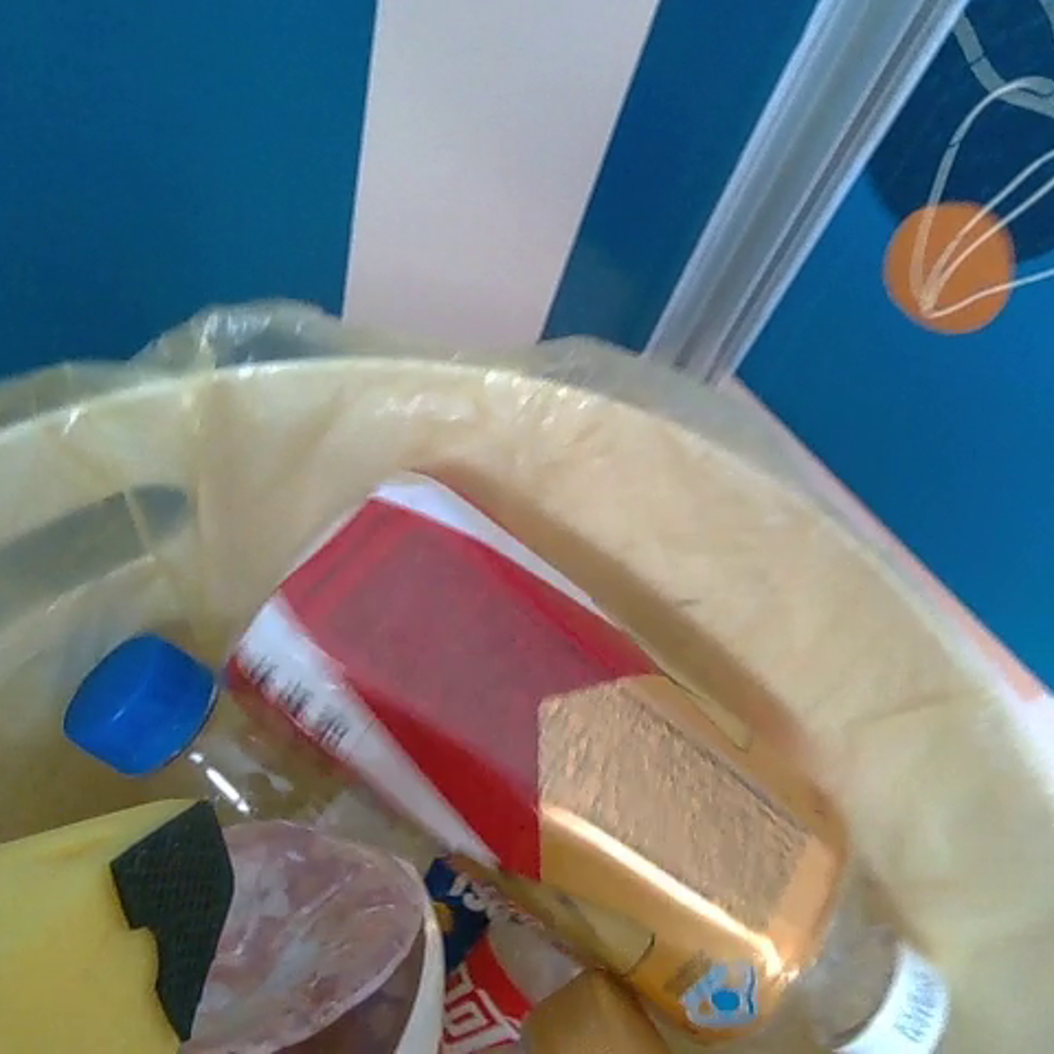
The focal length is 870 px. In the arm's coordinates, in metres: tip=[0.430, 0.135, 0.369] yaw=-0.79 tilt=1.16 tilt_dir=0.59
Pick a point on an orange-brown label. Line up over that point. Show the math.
Orange-brown label: pixel (694, 824)
Going straight down, the gripper lands at: (484, 979)
Error right in the picture ≈ 0.041 m
Error up in the picture ≈ 0.031 m
Picture right, in the arm's axes = (cos(yaw), sin(yaw)) = (cos(-0.79), sin(-0.79)) = (0.704, -0.710)
Picture up, in the arm's axes = (-sin(yaw), cos(yaw)) = (0.710, 0.704)
Move = error right × picture right + error up × picture up = 0.041 × (0.704, -0.710) + 0.031 × (0.710, 0.704) = (0.051, -0.007) m
Goal = tip + move = (0.430, 0.135) + (0.051, -0.007) = (0.481, 0.128) m
Length of the move = √(0.051² + (-0.007)²) = 0.051 m
Already lined up (within 0.02 m)? 0.051 ≥ 0.02, so no
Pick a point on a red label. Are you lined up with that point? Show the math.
Red label: pixel (431, 659)
Going straight down, the gripper lands at: (484, 979)
Error right in the picture ≈ -0.019 m
Error up in the picture ≈ 0.056 m
Picture right, in the arm's axes = (cos(yaw), sin(yaw)) = (cos(-0.79), sin(-0.79)) = (0.704, -0.710)
Picture up, in the arm's axes = (-sin(yaw), cos(yaw)) = (0.710, 0.704)
Move = error right × picture right + error up × picture up = -0.019 × (0.704, -0.710) + 0.056 × (0.710, 0.704) = (0.026, 0.053) m
Goal = tip + move = (0.430, 0.135) + (0.026, 0.053) = (0.456, 0.188) m
Length of the move = √(0.026² + 0.053²) = 0.059 m
Lined up (within 0.02 m)? 0.059 ≥ 0.02, so no
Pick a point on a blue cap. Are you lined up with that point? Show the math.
Blue cap: pixel (139, 703)
Going straight down, the gripper lands at: (484, 979)
Error right in the picture ≈ -0.077 m
Error up in the picture ≈ 0.061 m
Picture right, in the arm's axes = (cos(yaw), sin(yaw)) = (cos(-0.79), sin(-0.79)) = (0.704, -0.710)
Picture up, in the arm's axes = (-sin(yaw), cos(yaw)) = (0.710, 0.704)
Move = error right × picture right + error up × picture up = -0.077 × (0.704, -0.710) + 0.061 × (0.710, 0.704) = (-0.011, 0.098) m
Goal = tip + move = (0.430, 0.135) + (-0.011, 0.098) = (0.419, 0.233) m
Length of the move = √((-0.011)² + 0.098²) = 0.099 m
Lined up (within 0.02 m)? 0.099 ≥ 0.02, so no
